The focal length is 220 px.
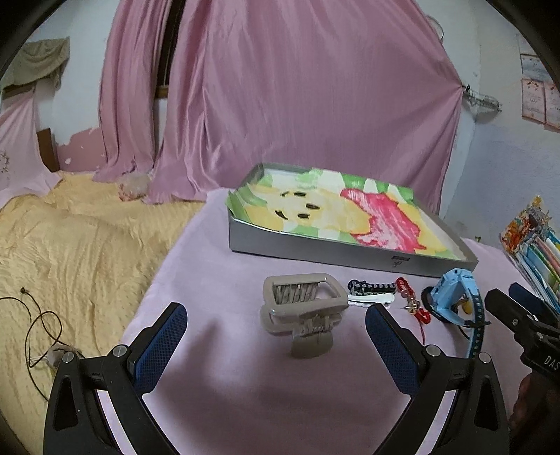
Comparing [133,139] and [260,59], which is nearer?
[260,59]

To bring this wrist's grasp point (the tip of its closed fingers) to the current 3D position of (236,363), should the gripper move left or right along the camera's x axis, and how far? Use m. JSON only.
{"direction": "left", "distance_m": 0.026}

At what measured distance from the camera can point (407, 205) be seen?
1.264ft

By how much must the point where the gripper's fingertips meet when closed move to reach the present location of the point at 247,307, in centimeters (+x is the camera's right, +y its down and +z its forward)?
(-2.3, 1.5, 3.4)

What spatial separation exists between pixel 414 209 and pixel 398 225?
101 millimetres

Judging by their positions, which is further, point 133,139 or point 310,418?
point 133,139

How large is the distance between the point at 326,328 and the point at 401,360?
0.078m

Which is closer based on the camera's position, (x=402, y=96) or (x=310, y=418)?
(x=310, y=418)

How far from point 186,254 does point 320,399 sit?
0.173m

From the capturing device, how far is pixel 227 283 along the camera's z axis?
18.2 centimetres

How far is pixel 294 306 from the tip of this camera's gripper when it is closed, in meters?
0.014

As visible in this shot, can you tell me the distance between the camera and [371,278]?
212mm

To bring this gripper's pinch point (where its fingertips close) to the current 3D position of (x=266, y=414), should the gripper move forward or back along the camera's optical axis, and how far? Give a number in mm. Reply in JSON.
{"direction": "back", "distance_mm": 33}

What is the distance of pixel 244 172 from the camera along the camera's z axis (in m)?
0.900

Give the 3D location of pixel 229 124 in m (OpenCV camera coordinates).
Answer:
(-0.209, -0.530, 0.833)

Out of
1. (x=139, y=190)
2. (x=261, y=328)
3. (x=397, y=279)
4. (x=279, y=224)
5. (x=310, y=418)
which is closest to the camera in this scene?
(x=310, y=418)

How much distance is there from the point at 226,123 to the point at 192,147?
187mm

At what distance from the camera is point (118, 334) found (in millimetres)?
320

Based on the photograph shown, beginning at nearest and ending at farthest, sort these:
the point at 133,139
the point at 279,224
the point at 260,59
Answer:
1. the point at 279,224
2. the point at 260,59
3. the point at 133,139

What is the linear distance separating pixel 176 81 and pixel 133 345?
1115mm

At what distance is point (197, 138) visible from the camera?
0.797 metres

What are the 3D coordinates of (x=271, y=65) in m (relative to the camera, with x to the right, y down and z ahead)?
(-0.024, -0.808, 0.729)

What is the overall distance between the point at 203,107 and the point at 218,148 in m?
0.217

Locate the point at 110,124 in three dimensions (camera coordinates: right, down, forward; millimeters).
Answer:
(-1167, -838, 993)

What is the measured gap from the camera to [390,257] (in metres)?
0.202

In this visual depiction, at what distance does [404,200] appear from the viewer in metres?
0.395

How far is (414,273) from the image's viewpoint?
0.219 metres
